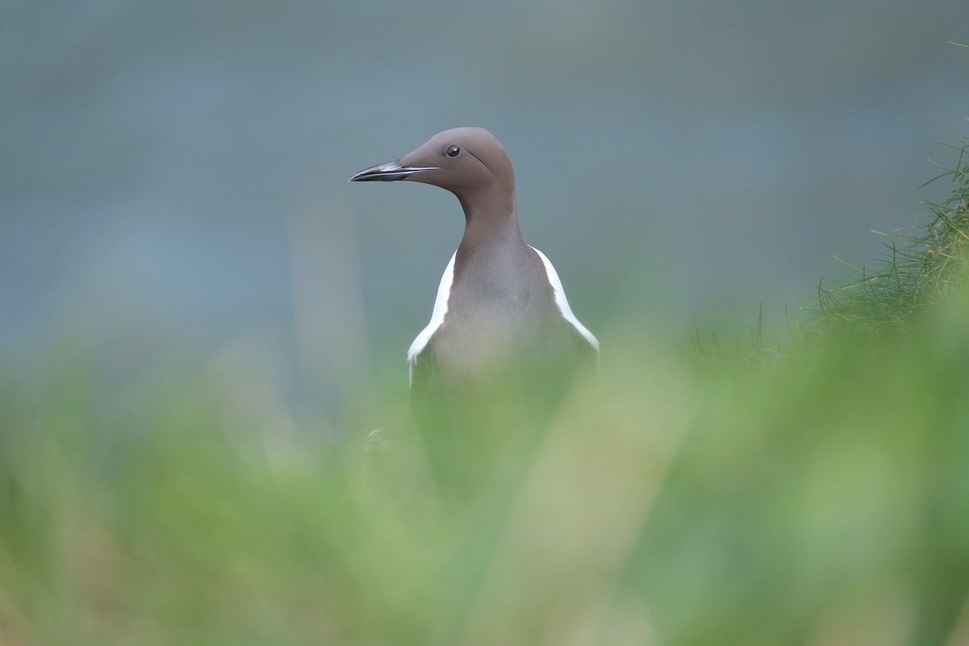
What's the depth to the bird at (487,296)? 42.3 inches
